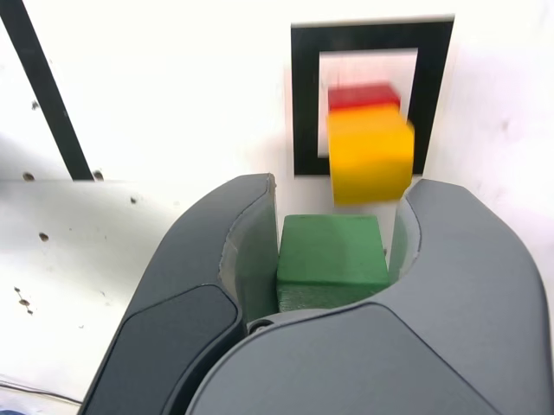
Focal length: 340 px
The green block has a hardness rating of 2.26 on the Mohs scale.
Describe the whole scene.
A grey two-fingered gripper reaches over a white surface with a green block between its fingers. Beyond it, a yellow block and a red block sit by a black square outline, and a black strip runs along the upper left.

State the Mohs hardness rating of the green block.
The green block has a Mohs hardness rating of 2.26.

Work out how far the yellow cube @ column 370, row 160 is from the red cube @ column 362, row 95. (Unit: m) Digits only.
0.059

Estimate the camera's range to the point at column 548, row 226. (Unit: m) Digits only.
0.270

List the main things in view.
A grey gripper, a green block, a yellow block, a red block, a black square outline and a black strip on a white surface are in view.

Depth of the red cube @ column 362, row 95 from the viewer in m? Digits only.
0.201

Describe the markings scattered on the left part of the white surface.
There are small dark brownish spots scattered over it.

